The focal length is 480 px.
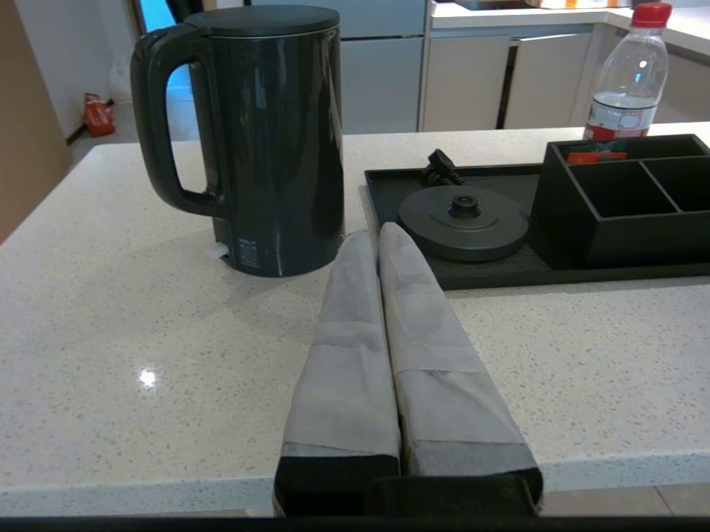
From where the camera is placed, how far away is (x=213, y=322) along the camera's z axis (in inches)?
16.55

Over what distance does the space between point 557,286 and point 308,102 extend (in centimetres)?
28.8

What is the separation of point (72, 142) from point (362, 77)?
2283mm

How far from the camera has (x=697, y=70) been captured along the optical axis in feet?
4.810

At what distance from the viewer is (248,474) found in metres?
0.305

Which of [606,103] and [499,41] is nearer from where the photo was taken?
[606,103]

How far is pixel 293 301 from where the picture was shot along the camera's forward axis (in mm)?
447

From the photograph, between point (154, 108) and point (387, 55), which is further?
point (387, 55)

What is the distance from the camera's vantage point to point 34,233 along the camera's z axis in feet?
1.772

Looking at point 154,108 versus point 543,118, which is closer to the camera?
point 154,108

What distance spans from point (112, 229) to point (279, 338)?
0.281 meters

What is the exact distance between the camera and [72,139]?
3094 millimetres

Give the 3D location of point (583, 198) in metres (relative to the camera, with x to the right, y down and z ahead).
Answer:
(0.216, -0.064, 0.464)

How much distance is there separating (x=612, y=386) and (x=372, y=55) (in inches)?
65.66

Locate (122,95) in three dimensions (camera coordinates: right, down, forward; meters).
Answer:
(-1.872, -1.371, 3.788)

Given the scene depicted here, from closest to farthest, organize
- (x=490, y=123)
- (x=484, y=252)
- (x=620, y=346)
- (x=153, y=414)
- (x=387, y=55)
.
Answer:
(x=153, y=414) → (x=620, y=346) → (x=484, y=252) → (x=387, y=55) → (x=490, y=123)

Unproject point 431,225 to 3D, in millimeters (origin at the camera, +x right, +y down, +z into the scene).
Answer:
(82, -43, 523)

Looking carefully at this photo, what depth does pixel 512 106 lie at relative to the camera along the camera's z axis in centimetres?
200.9

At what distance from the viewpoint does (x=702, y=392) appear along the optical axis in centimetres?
36.7

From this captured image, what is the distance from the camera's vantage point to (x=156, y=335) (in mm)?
406

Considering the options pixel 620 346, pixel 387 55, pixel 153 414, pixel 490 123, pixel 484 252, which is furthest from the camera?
pixel 490 123

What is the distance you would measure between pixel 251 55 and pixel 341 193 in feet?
0.522

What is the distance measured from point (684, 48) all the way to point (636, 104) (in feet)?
4.231
